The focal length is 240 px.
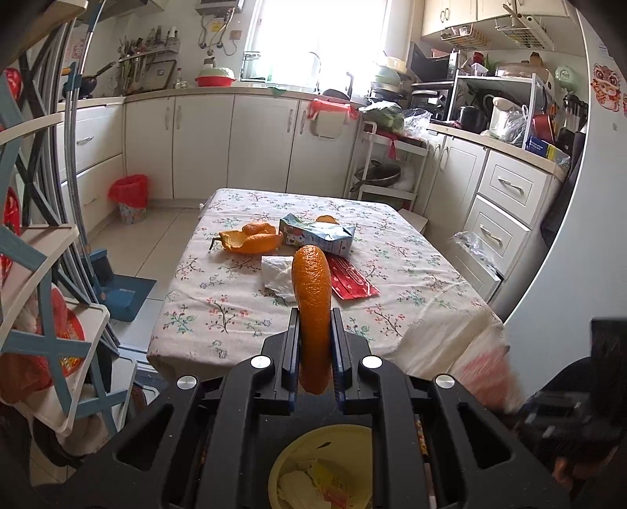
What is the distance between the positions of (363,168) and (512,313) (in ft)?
3.378

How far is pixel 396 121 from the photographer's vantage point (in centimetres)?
107.1

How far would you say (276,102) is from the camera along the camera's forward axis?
115.4cm

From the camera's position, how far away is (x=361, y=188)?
1.248 m

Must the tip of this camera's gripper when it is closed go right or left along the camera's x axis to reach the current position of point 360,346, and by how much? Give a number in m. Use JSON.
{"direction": "right", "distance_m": 0.018}

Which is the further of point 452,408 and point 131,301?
point 131,301

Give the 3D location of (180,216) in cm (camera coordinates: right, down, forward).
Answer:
(-81.8, -23.8, 133.0)

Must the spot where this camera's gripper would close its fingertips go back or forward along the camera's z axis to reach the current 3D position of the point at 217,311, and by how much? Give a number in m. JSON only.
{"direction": "forward", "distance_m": 0.129}

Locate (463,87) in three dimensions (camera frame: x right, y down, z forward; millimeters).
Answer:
(995, -1102, 1057)

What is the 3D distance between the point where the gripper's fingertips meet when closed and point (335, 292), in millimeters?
200

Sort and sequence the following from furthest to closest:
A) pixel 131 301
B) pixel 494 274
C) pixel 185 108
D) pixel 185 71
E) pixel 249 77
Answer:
pixel 249 77, pixel 185 71, pixel 185 108, pixel 494 274, pixel 131 301

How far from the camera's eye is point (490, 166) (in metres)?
0.768

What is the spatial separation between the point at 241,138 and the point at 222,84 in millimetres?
417

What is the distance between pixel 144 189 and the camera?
115.4 cm

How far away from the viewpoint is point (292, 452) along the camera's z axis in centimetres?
27.3

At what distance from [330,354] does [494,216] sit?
3.334 feet

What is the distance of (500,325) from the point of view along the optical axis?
29.8 centimetres

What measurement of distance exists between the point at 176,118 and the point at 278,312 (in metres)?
1.405

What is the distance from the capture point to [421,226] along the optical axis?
1.101 metres

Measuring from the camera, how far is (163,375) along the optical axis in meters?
0.216

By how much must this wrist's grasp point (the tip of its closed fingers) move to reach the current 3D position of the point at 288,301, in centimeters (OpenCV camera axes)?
(-2.9, 2.3, 16.7)

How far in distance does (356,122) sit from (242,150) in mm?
689

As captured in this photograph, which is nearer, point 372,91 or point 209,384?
point 209,384

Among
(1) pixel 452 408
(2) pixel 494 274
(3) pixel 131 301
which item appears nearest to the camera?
(1) pixel 452 408

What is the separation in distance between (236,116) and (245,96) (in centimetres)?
13.1

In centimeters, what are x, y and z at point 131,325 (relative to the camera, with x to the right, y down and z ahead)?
(-61.9, 24.4, 63.5)

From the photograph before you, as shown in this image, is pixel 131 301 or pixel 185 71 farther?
pixel 185 71
